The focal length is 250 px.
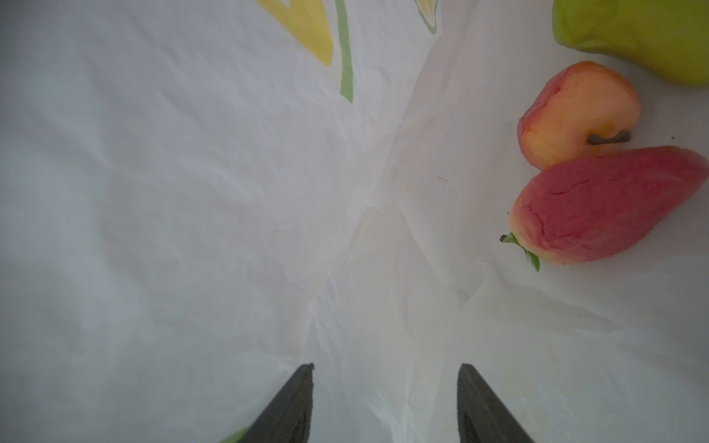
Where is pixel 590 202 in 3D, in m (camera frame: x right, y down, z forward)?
(0.110, -0.009, 0.119)

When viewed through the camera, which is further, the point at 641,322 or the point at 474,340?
the point at 474,340

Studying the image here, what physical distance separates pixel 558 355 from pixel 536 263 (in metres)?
0.050

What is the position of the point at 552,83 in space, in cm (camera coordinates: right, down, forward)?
(10.3, -7.0, 13.3)

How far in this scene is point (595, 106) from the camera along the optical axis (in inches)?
4.73

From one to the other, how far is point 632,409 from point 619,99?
13.6 centimetres

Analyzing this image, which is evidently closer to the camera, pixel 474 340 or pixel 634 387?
pixel 634 387

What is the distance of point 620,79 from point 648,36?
0.088 feet

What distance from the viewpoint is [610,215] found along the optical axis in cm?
11.5

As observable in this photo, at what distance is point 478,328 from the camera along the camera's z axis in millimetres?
188

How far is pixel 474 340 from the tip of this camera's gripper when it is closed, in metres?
0.133

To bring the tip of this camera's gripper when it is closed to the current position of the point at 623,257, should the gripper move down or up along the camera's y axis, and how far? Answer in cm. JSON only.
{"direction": "up", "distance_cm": 3.3}

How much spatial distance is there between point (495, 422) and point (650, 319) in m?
0.114

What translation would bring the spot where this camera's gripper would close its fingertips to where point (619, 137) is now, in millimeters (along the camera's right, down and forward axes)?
(129, -90, 28)

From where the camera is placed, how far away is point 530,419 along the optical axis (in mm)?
151

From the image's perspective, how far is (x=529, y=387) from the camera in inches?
6.04

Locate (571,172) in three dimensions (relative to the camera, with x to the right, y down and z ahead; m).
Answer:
(0.107, -0.023, 0.126)

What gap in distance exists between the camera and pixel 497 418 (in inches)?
2.48

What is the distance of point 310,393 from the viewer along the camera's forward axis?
8.7cm

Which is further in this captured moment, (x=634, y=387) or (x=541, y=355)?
(x=541, y=355)

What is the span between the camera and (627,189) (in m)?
0.111

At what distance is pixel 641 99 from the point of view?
13.0 centimetres

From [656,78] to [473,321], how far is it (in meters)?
0.169

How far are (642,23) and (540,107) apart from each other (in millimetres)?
53
